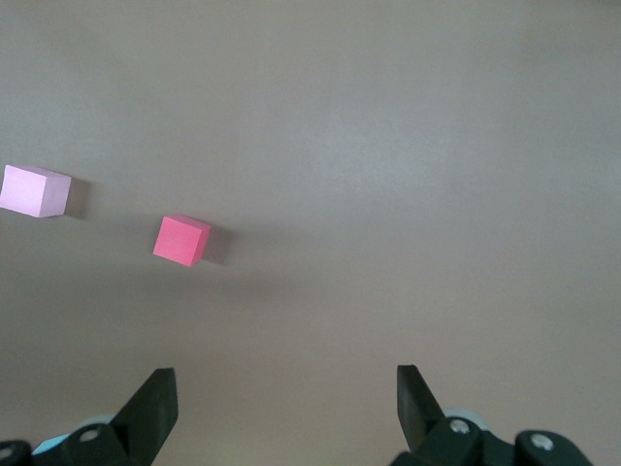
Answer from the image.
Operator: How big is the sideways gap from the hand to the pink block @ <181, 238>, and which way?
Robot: Left 18.2 centimeters
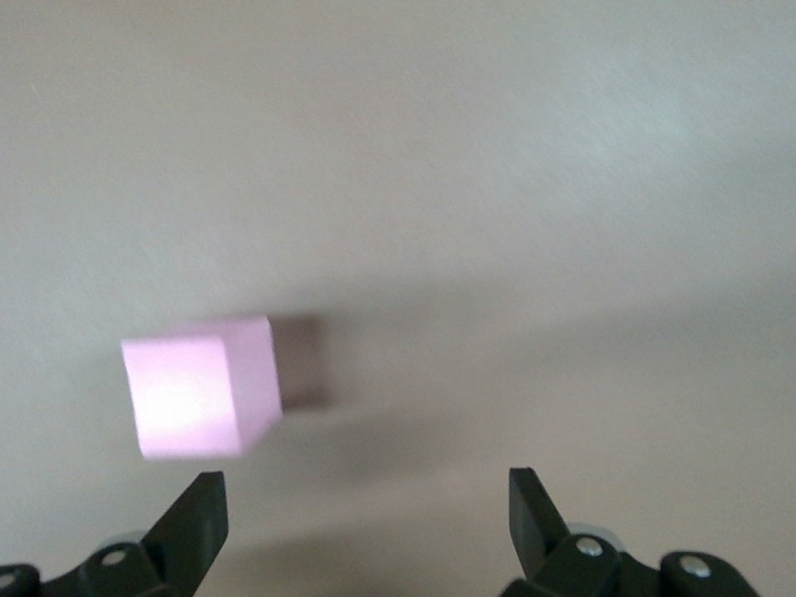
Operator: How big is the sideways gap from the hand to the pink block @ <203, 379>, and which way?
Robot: Left 9.0 centimeters
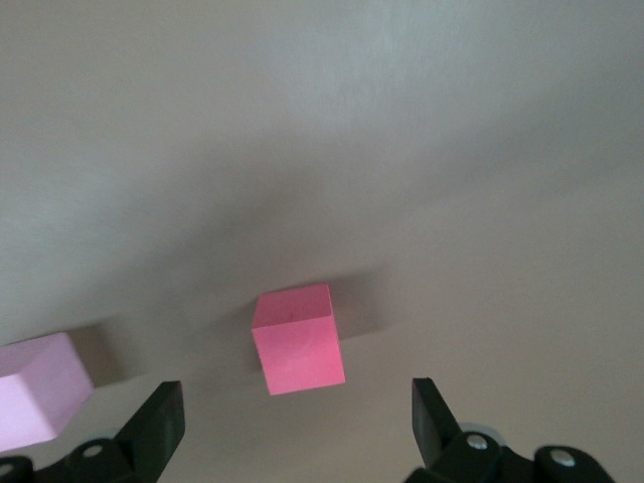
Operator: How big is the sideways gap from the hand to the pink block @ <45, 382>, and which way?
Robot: Left 21.2 centimeters
